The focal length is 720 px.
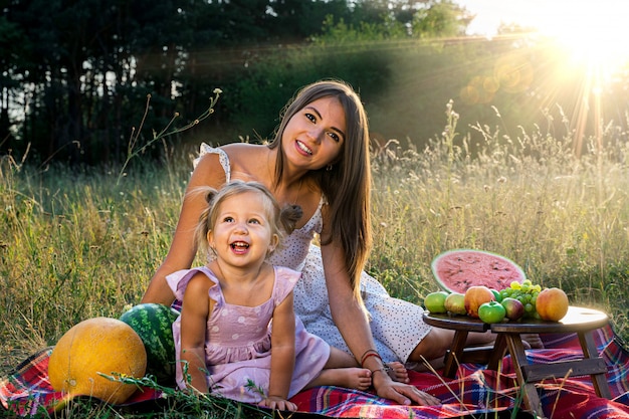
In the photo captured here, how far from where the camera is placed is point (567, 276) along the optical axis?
6.07 m

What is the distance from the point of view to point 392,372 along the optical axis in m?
3.84

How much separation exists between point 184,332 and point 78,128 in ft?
76.7

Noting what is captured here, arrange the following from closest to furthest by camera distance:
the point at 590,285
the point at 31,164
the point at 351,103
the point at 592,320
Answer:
the point at 592,320
the point at 351,103
the point at 590,285
the point at 31,164

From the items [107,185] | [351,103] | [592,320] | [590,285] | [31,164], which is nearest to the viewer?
[592,320]

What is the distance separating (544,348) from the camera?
463 cm

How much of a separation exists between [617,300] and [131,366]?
3984 mm

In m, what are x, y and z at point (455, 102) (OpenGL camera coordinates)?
(5.19, 3.91, -26.33)

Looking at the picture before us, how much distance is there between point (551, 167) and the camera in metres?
7.36

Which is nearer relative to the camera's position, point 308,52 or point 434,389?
point 434,389

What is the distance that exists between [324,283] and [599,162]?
13.7 ft

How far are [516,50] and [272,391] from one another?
25.8m

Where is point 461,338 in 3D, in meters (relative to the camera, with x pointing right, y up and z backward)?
(0.81, -0.71, -3.93)

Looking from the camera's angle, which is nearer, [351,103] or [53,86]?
[351,103]

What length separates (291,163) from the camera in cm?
399

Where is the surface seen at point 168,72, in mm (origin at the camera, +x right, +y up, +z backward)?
(-5711, 5338, -28000)

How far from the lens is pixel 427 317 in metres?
3.49

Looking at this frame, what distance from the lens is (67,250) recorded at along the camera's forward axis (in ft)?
20.5

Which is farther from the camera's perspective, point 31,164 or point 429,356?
point 31,164

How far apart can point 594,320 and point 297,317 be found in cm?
146

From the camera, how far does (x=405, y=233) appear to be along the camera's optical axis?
6684 millimetres

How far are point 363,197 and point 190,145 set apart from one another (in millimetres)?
23634

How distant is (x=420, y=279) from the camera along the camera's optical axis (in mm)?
6098
